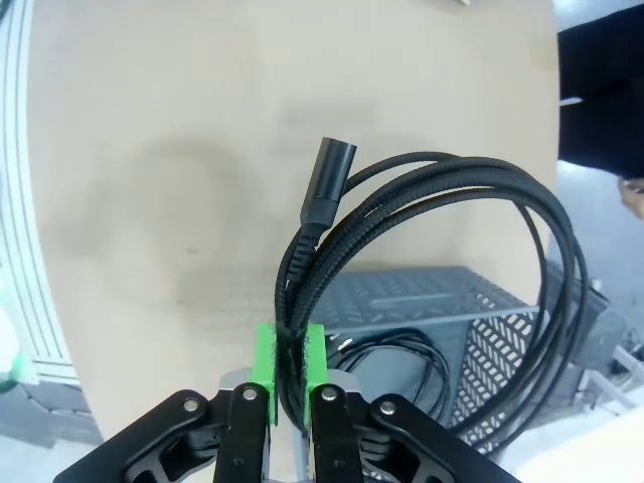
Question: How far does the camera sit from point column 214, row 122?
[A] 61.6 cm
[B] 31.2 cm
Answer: [B]

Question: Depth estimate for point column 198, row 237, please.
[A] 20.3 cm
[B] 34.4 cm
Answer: [B]

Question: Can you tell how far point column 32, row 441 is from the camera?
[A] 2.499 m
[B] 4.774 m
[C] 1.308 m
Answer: [C]

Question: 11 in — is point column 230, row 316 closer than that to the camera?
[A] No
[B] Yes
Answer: [A]

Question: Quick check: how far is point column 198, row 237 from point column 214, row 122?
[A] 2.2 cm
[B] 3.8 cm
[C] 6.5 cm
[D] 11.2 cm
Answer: [D]

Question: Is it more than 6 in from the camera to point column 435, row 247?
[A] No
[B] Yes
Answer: [B]

